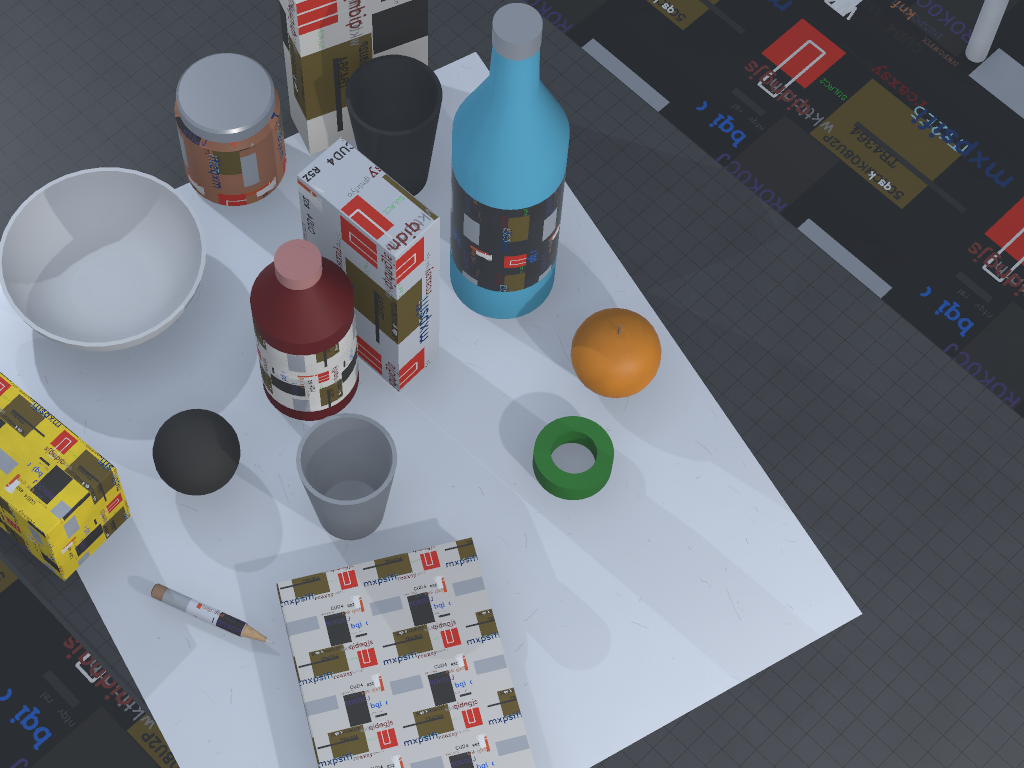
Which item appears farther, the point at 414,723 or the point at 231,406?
the point at 231,406

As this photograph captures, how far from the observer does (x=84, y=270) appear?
1512 mm

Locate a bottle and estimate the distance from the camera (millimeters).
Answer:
(508,176), 1343 millimeters

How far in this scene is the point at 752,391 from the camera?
4.895 feet

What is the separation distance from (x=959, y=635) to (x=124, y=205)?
0.66 meters

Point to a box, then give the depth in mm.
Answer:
[377,257], 1334 mm

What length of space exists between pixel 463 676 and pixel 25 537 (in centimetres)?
30.3

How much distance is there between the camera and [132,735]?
7.536 feet

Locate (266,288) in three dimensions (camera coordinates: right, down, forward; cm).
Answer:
(-15.9, -6.2, 136.3)

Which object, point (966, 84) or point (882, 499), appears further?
point (966, 84)

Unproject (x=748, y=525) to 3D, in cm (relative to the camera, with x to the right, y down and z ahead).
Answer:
(16.2, 9.7, 144.5)

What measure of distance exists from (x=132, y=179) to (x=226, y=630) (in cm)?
33.6

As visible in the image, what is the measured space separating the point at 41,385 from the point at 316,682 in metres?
0.30

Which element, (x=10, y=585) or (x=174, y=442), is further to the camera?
(x=10, y=585)

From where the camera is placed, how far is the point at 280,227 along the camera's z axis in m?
1.54

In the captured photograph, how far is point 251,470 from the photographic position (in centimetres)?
145.1

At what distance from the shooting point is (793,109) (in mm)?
2696

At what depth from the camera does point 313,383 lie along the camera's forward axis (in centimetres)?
141.9

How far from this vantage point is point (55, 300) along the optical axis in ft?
4.91
